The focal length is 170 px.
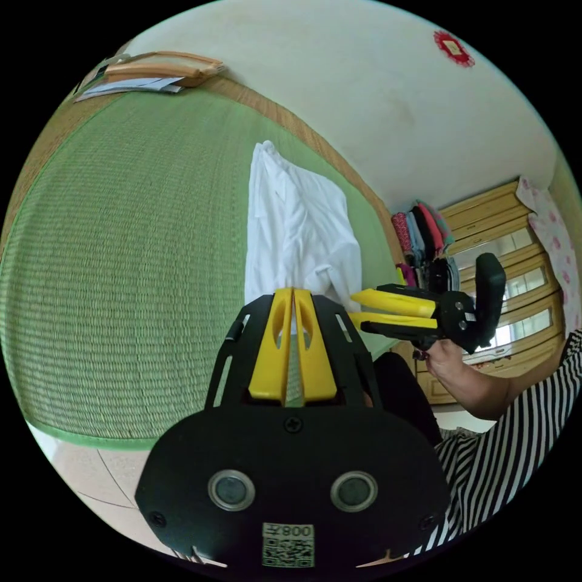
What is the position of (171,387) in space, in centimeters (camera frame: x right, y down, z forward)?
(-11.3, 8.5, 12.2)

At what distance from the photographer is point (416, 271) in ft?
3.61

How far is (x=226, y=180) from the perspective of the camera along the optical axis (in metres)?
0.23

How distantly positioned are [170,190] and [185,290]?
0.460 feet

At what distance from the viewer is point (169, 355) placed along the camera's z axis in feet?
0.43

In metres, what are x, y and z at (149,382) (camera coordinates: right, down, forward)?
(-0.130, 0.079, 0.110)

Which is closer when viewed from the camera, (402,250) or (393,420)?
(393,420)

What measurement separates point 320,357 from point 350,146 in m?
1.22

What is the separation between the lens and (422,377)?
1377mm

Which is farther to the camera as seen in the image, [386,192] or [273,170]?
[386,192]

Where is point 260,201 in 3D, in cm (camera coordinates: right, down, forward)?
(-5.4, -15.7, 25.7)

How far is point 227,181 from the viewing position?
9.03 inches

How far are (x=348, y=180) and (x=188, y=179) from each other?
80.4cm

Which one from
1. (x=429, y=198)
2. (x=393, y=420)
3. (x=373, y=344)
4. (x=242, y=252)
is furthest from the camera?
(x=429, y=198)

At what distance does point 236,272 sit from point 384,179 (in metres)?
1.39

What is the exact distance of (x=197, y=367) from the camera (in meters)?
0.14

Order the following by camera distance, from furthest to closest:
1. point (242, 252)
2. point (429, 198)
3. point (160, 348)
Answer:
point (429, 198) → point (242, 252) → point (160, 348)

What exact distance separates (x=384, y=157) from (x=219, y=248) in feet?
4.17

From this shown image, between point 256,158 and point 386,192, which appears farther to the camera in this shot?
point 386,192

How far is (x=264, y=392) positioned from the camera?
0.06 meters

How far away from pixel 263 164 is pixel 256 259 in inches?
9.15

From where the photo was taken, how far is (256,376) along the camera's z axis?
6.7cm

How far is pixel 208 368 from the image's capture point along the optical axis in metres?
0.15
